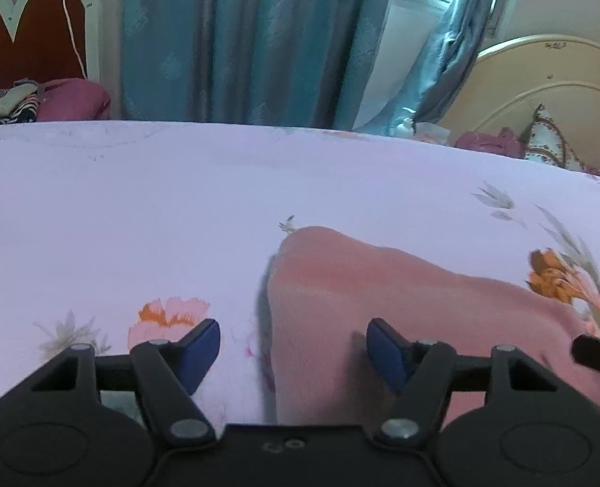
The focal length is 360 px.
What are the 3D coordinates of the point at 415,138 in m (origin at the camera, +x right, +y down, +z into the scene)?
(0.377, -0.342, 1.092)

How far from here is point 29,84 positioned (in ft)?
2.960

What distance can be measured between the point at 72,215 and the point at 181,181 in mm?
102

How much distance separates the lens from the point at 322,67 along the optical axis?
1.035m

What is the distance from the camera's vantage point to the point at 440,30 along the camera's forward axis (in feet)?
3.318

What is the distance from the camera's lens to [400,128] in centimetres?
110.2

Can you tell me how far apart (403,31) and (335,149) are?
3.193ft

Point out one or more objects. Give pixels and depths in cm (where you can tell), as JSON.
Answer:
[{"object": "pink cloth", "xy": [400, 301]}, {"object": "floral bed", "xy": [112, 214], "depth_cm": 26.0}]

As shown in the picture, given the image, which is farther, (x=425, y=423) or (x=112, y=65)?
(x=112, y=65)

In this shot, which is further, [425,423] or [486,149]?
[486,149]

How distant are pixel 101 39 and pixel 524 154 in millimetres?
1611

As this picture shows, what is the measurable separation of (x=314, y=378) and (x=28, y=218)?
264 millimetres

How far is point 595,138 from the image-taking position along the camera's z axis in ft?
3.961

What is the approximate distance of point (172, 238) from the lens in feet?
0.831

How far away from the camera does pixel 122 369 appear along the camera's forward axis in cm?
8.7

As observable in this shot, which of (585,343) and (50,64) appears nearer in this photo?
(585,343)

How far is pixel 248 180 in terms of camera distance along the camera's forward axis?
321 millimetres

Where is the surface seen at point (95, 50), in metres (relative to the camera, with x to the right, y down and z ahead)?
(-0.709, -0.673, 0.964)
